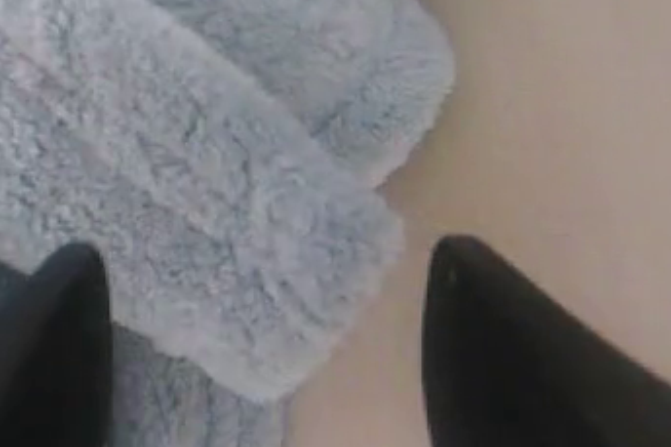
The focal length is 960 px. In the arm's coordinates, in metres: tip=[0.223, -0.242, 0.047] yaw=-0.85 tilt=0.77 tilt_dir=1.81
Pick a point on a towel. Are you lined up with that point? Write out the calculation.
Towel: at (133, 65)
Where the gripper would land if lowered vertically: (527, 269)
Gap right in the picture ≈ -0.035 m
Gap up in the picture ≈ 0.036 m
Picture right, in the arm's axes = (cos(yaw), sin(yaw)) = (cos(-0.85), sin(-0.85)) = (0.660, -0.751)
Picture up, in the arm's axes = (-sin(yaw), cos(yaw)) = (0.751, 0.660)
Move = gap right × picture right + gap up × picture up = -0.035 × (0.660, -0.751) + 0.036 × (0.751, 0.660) = (0.004, 0.050) m
New position = tip + move = (0.223, -0.242) + (0.004, 0.050) = (0.227, -0.192) m
Distance to move = √(0.004² + 0.050²) = 0.050 m
Lined up (within 0.02 m)? 0.050 ≥ 0.02, so no
